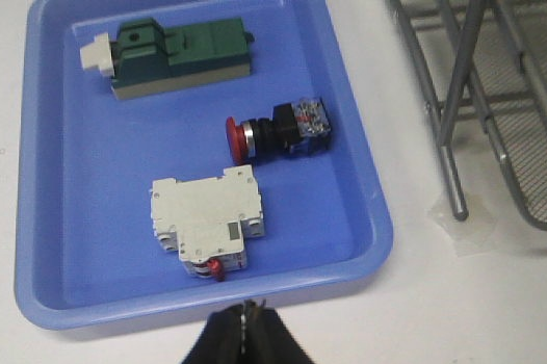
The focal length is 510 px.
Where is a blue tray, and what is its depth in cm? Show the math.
Position in the image: (94, 265)
Endpoints: (20, 164), (373, 164)
Size in pixels = 373 − 20 = 353 px
Physical size ≈ 26.6 cm
Distance = focal length × physical size / size in pixels = 510 × 26.6 / 353 = 38.4 cm
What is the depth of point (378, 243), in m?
0.338
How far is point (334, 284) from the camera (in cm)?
36.0
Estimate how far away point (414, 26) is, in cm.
44.0
